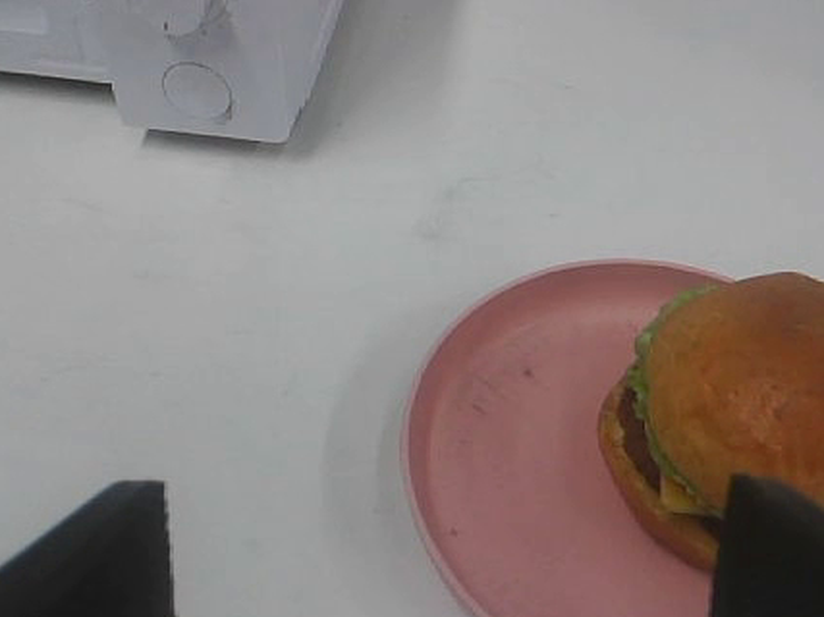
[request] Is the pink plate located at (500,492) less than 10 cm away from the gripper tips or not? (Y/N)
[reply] N
